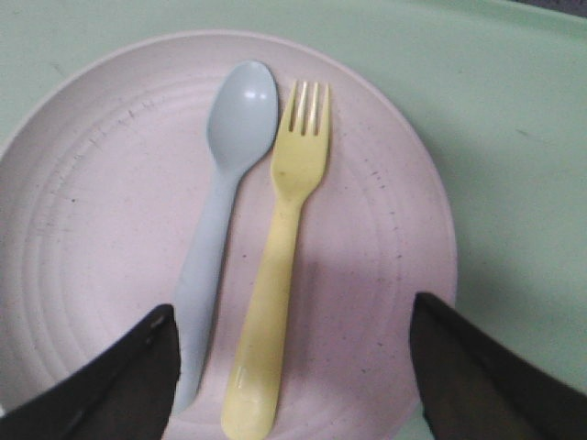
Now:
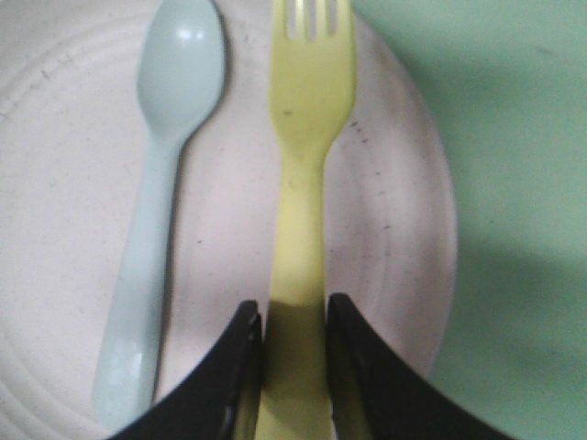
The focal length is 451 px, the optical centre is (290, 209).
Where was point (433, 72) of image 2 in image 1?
[437, 141]
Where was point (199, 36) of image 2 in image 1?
[259, 97]
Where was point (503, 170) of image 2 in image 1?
[490, 221]
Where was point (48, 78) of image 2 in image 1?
[133, 117]
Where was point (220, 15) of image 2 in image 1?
[276, 83]
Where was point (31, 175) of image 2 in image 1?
[110, 192]
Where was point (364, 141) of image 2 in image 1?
[383, 187]
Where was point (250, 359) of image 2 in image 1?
on the gripper
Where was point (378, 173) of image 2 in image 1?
[393, 213]
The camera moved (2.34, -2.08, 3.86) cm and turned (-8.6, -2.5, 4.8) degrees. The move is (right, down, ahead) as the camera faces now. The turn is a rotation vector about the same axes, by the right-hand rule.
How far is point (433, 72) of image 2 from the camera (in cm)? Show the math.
Same point in image 1: (437, 141)
Lens distortion: small
Corrected for the turn = (437, 141) rotated by (8.6, 2.5, -4.8) degrees = (456, 54)
Parallax in x = 456 − 433 = 23 px
Pixels from centre = 456 − 290 = 166 px
Depth = (focal length × move right − pixels from centre × move ahead) ÷ parallax = (451 × 2.34 − 166 × 3.86) ÷ 23 = (1055.34 − 640.76) ÷ 23 = 414.58 ÷ 23 = 18.0 cm
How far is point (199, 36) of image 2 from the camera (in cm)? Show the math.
Same point in image 1: (259, 97)
Lens distortion: small
Corrected for the turn = (259, 97) rotated by (8.6, 2.5, -4.8) degrees = (265, 25)
Parallax in x = 265 − 199 = 66 px
Pixels from centre = 265 − 290 = -25 px
Depth = (focal length × move right − pixels from centre × move ahead) ÷ parallax = (451 × 2.34 − (-25) × 3.86) ÷ 66 = (1055.34 − (-96.5)) ÷ 66 = 1151.84 ÷ 66 = 17.5 cm
